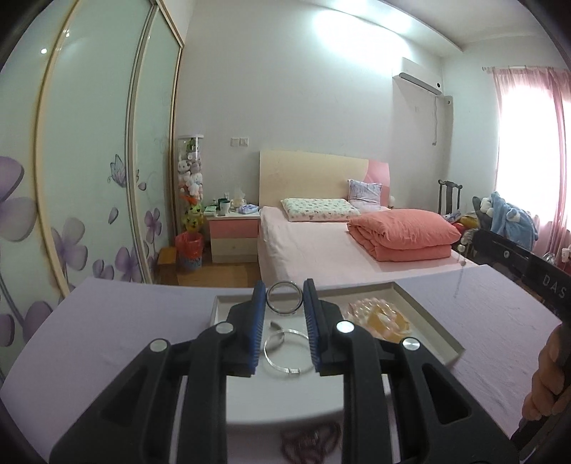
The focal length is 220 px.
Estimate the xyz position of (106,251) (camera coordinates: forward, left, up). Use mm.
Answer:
(886, 961, -102)

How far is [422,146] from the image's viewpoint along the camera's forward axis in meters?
2.36

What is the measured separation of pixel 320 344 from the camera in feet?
0.23

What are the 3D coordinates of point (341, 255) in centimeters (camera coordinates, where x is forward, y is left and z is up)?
(128.0, -33.8, -13.5)

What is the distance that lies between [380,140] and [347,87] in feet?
2.40

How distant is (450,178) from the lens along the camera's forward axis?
239.1 centimetres

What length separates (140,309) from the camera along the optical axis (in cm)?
30.5

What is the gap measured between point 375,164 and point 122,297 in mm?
2537

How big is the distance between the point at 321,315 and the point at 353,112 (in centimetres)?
254.1

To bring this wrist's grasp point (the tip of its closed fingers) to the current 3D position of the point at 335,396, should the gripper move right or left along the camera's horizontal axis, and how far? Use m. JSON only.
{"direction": "right", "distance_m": 0.058}

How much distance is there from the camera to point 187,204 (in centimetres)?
197.2

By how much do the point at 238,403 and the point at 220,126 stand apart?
2204 millimetres

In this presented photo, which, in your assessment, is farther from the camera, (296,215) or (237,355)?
(296,215)

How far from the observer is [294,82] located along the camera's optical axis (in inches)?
74.22

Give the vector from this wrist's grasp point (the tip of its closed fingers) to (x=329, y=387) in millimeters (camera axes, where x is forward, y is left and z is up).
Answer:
(77, -52, -148)

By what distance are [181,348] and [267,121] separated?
224.1 cm

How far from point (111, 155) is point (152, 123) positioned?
0.63 m

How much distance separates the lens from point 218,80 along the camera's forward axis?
1743 mm

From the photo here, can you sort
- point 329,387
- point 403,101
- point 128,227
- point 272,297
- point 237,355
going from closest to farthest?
1. point 237,355
2. point 272,297
3. point 329,387
4. point 128,227
5. point 403,101

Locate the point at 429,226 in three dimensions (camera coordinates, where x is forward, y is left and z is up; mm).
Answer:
(1197, -938, 41)

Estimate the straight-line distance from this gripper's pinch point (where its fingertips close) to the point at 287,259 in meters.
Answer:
1.08

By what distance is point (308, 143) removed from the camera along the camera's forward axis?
6.974ft

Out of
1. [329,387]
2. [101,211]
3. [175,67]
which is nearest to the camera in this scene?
[329,387]

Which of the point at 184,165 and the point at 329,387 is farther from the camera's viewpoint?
the point at 184,165

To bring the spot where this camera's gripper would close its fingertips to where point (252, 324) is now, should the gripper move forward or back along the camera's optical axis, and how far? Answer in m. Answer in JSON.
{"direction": "back", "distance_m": 0.051}

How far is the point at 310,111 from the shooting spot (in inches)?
79.55

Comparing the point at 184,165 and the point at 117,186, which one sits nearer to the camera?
the point at 117,186
